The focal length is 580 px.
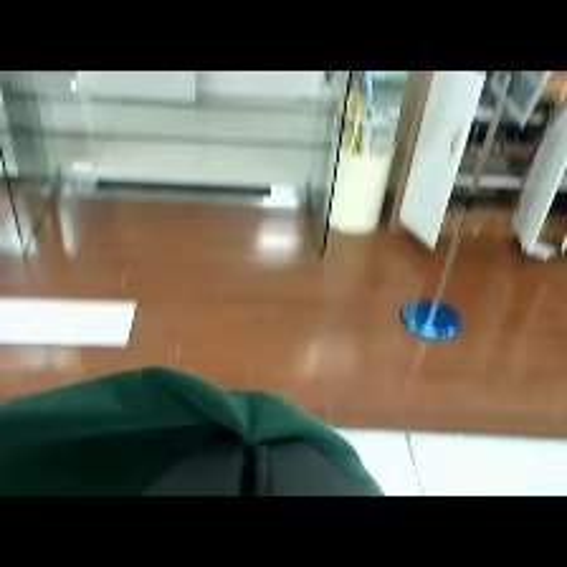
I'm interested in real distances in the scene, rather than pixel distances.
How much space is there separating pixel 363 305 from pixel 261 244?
0.297m

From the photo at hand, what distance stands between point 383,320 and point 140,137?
793 mm

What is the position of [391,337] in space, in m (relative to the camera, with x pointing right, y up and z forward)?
(0.277, -0.044, 1.108)

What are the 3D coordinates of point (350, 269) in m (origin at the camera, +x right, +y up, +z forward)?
(0.231, 0.101, 1.283)

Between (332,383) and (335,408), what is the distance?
5.8 centimetres

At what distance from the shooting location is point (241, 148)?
149.6 cm

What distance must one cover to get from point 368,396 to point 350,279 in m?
0.340

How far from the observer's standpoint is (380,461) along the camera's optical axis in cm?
88.5

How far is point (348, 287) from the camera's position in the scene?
122.9 centimetres

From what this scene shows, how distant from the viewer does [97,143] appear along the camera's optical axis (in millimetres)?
1492

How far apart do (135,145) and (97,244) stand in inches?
13.43

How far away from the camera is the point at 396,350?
3.547 feet

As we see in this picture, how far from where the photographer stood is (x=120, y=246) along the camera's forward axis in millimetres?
1307

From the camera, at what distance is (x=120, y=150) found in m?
1.507

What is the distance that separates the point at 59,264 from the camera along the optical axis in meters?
1.239

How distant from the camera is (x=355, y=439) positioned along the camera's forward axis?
915 mm

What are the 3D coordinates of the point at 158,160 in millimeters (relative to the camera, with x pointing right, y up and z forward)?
(-231, 406, 1523)
